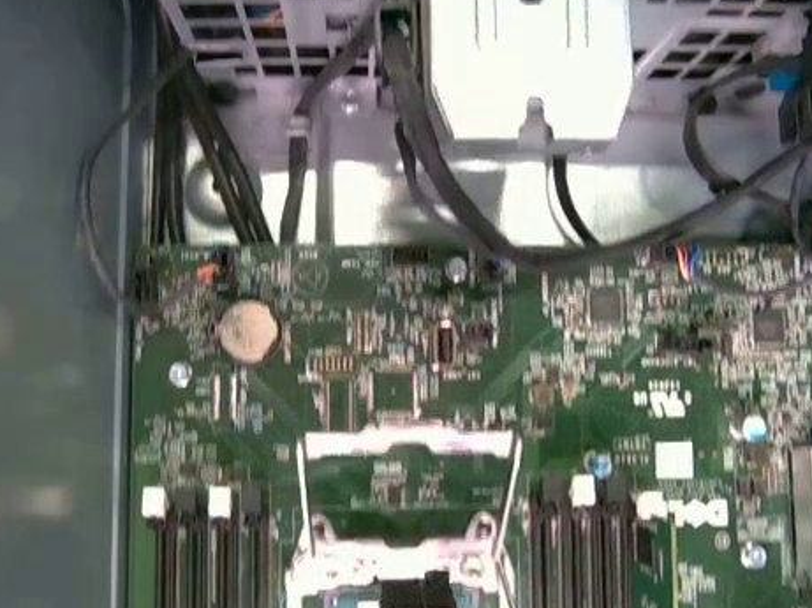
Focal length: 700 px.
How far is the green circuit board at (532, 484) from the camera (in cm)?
24.0
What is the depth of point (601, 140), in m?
0.165
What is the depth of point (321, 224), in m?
0.258
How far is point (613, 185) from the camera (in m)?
0.261
